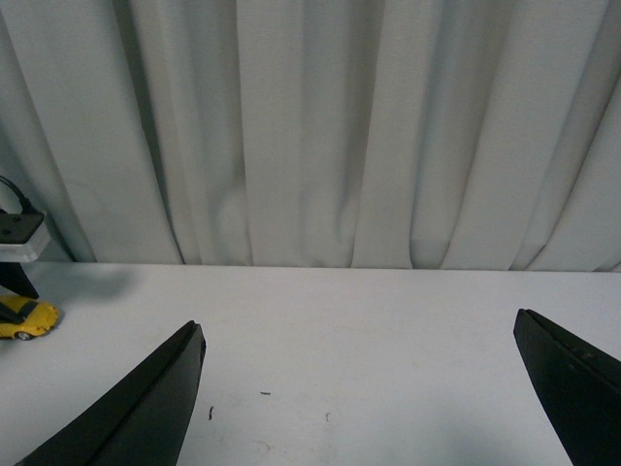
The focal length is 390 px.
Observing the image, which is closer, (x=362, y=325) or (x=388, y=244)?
(x=362, y=325)

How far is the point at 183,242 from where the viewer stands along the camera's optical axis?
0.562m

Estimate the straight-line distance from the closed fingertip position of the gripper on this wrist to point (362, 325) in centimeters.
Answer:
37.9

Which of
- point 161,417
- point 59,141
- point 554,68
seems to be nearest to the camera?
point 161,417

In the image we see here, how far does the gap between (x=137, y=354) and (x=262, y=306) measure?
6.07 inches

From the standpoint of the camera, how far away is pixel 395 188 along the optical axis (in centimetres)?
46.1

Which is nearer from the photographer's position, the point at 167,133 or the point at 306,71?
the point at 306,71

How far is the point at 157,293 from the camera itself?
1.706ft

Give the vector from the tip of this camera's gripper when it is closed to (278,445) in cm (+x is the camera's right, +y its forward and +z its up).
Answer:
(-3.6, 23.7, -16.0)

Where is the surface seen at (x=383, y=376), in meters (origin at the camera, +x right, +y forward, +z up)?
(0.076, 0.401, -0.144)

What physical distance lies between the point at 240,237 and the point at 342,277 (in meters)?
0.154

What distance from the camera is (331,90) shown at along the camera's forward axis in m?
0.408

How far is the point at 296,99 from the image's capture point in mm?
401

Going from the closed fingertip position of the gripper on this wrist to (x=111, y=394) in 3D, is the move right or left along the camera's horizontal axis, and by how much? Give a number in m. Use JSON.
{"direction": "left", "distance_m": 0.046}

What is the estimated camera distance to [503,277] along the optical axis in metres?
0.544

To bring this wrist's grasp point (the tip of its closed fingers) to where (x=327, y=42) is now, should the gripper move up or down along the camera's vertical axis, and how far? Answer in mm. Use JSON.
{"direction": "up", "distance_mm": 216}

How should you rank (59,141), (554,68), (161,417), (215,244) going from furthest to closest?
(215,244)
(59,141)
(554,68)
(161,417)

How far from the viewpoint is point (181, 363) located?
86mm

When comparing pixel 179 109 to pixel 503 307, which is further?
pixel 503 307

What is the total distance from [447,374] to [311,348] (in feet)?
0.483

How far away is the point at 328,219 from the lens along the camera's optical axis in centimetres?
50.9

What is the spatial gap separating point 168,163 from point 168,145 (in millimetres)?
26

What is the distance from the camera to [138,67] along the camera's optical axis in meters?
0.428

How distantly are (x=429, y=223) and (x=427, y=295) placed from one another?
0.313ft

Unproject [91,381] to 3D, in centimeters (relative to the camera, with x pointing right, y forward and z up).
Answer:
(-22.9, 39.9, -15.0)

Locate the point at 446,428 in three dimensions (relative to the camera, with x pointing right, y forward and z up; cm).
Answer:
(12.4, 35.0, -17.4)

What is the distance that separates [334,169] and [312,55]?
13.0cm
